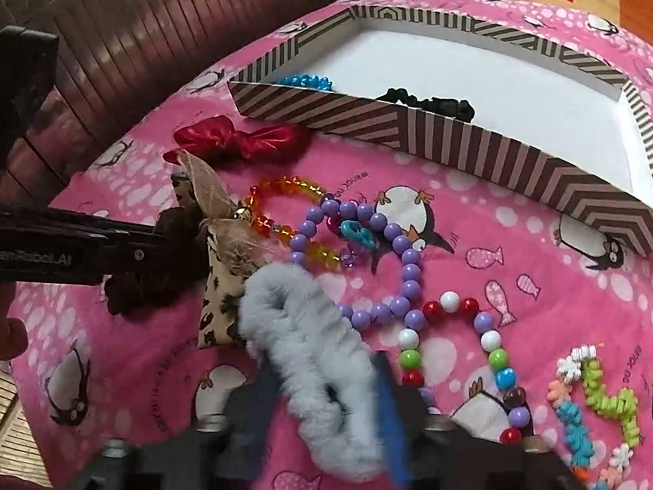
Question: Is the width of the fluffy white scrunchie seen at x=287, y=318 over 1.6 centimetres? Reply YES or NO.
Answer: YES

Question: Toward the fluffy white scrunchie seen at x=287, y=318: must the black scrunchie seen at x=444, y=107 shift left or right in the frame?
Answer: left

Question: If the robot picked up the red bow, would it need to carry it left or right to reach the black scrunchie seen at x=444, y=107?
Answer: right

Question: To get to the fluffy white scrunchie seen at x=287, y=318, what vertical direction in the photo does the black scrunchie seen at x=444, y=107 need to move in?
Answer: down

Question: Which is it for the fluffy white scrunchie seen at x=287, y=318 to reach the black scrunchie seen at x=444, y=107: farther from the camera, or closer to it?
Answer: farther

